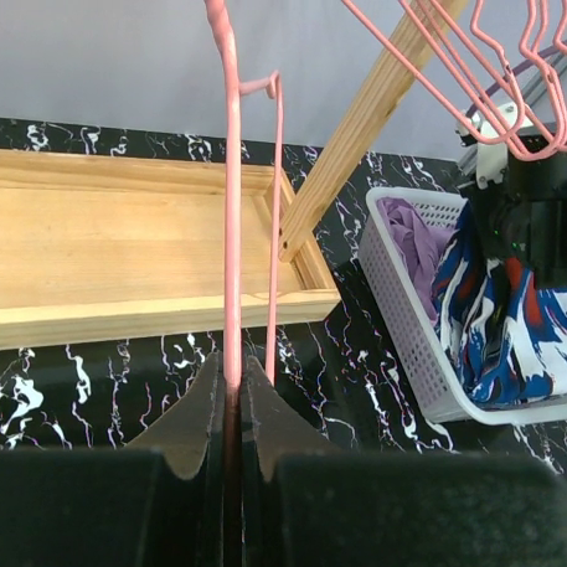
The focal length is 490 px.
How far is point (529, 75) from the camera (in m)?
0.878
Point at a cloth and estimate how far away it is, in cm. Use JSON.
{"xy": [519, 344], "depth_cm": 51.8}
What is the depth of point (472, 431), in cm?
62.7
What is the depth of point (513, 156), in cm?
40.6
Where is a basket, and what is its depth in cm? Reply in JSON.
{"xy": [442, 397], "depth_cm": 55.0}
